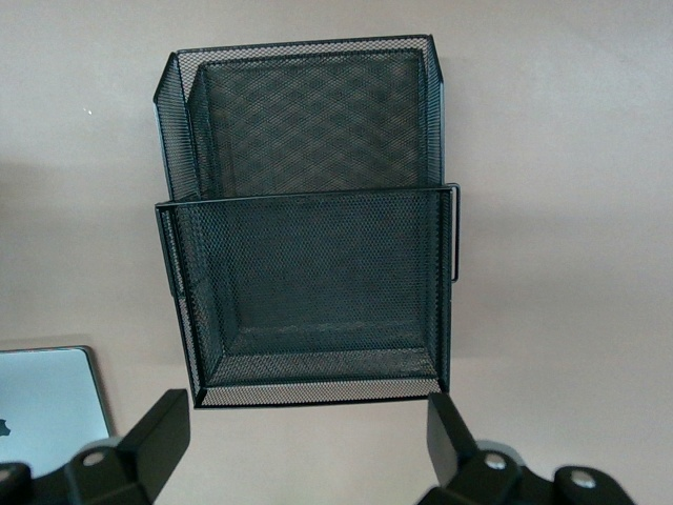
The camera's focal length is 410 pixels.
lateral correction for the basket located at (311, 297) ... 2.0 centimetres to the left
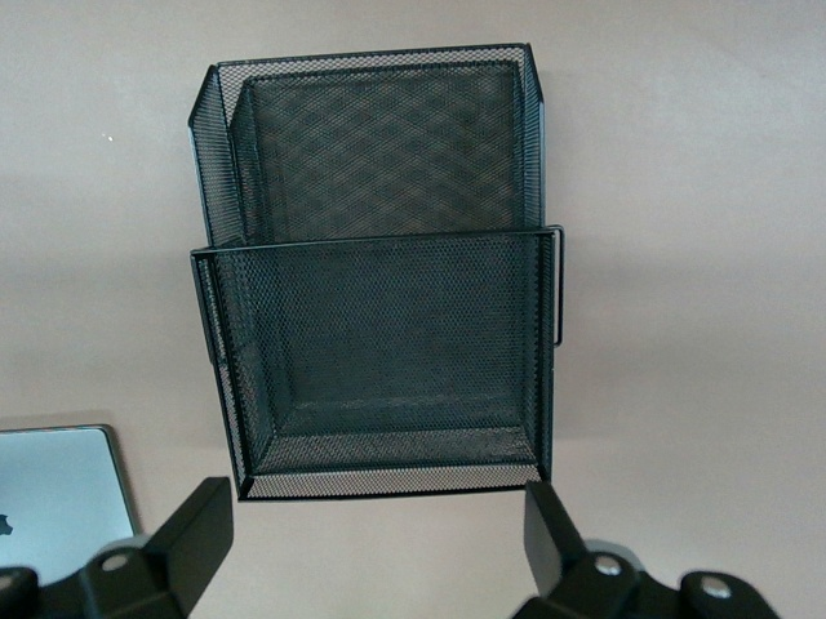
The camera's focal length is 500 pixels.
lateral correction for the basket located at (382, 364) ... 2.0 centimetres to the left
